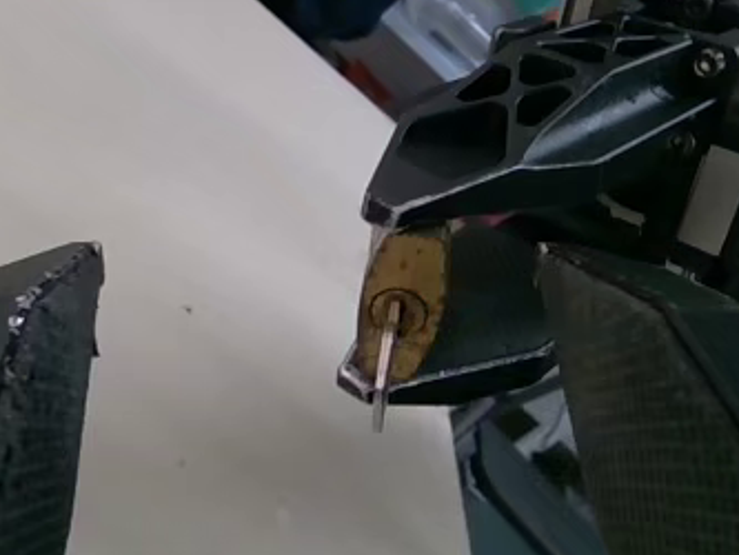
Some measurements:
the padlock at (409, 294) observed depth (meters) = 0.113
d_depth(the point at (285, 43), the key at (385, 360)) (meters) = 0.507
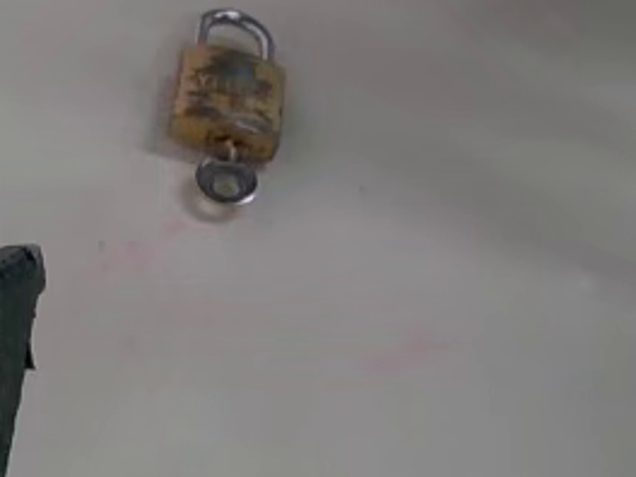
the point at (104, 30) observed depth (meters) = 0.195
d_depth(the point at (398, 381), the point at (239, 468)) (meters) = 0.022
